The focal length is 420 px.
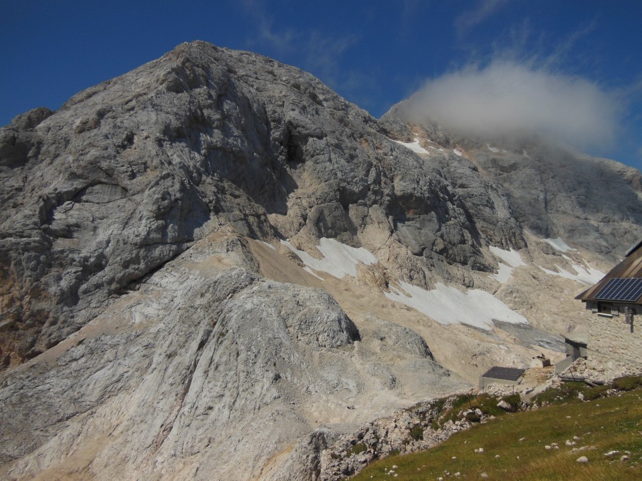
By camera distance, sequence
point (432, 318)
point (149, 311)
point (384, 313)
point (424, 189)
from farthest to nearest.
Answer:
point (424, 189) > point (432, 318) > point (384, 313) > point (149, 311)

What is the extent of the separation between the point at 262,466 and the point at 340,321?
40.7 ft

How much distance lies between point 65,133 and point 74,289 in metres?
20.8

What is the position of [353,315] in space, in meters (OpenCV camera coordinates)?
(2.71, 6.28, 35.16)

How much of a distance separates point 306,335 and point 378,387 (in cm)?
602

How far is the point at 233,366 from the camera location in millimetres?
25469

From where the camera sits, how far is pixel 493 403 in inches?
726

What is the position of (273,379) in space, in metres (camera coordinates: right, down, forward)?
(-2.75, 8.03, 24.27)

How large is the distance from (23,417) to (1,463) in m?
2.76

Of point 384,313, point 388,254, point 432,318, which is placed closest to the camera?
point 384,313

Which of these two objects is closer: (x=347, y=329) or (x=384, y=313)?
(x=347, y=329)

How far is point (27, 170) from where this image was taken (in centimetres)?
4484

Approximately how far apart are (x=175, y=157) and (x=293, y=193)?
20.9 metres

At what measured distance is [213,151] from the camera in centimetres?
5228

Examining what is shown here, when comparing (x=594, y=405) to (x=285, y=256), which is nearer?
(x=594, y=405)

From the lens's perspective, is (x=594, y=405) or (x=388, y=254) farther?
(x=388, y=254)

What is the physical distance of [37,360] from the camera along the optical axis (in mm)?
30891

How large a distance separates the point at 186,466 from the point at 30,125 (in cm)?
4824

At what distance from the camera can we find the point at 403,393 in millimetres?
23922

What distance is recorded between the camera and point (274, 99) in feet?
231

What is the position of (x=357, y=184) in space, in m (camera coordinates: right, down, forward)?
(5.96, -9.13, 68.88)

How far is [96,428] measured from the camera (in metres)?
27.0

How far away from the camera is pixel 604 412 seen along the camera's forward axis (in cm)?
1412
